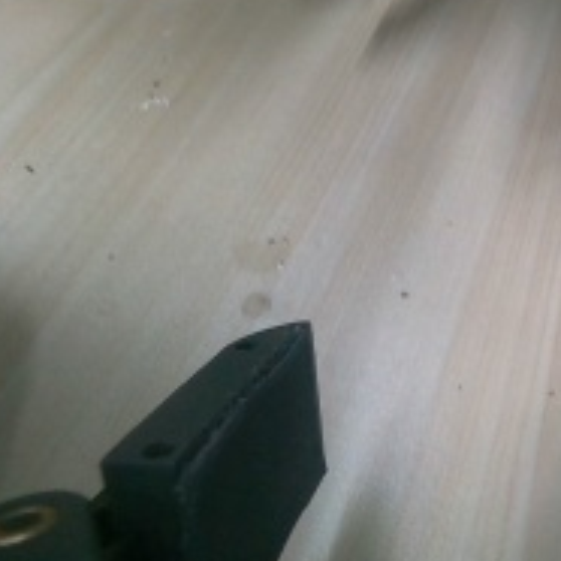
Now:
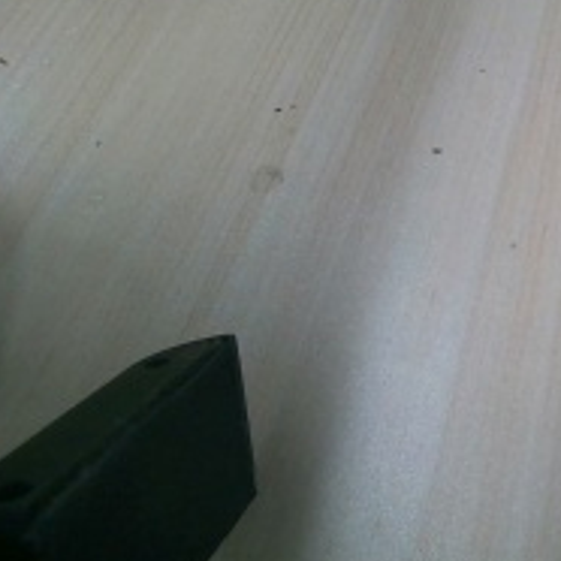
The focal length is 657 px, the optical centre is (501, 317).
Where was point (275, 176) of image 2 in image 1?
[265, 303]
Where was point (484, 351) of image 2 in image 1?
[427, 479]
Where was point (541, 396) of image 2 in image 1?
[470, 522]
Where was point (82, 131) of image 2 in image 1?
[97, 243]
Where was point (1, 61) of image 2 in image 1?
[28, 169]
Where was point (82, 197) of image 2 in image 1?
[93, 306]
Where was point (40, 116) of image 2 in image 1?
[60, 225]
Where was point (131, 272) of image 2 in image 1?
[131, 381]
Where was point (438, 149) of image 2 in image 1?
[406, 292]
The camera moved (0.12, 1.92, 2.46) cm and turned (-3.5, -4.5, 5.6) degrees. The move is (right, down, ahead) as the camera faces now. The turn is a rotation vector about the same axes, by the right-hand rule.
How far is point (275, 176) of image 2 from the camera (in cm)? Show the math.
Match in image 1: (265, 303)
Lens distortion: small
Without the rotation = (265, 303) rotated by (3.5, 4.5, -5.6) degrees = (319, 284)
Parallax in y = 284 - 176 = 108 px
Pixels from centre = 284 - 317 = -33 px
Depth = (focal length * move down - pixels from centre * move ahead) / parallax = (657 * 1.92 - (-33) * 2.46) / 108 = (1261.44 - (-81.18)) / 108 = 1342.62 / 108 = 12.4 cm
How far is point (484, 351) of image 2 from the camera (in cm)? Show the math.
Match in image 1: (427, 479)
Lens distortion: small
Without the rotation = (427, 479) rotated by (3.5, 4.5, -5.6) degrees = (493, 440)
Parallax in y = 440 - 351 = 89 px
Pixels from centre = 440 - 317 = 123 px
Depth = (focal length * move down - pixels from centre * move ahead) / parallax = (657 * 1.92 - 123 * 2.46) / 89 = (1261.44 - 302.58) / 89 = 958.86 / 89 = 10.8 cm
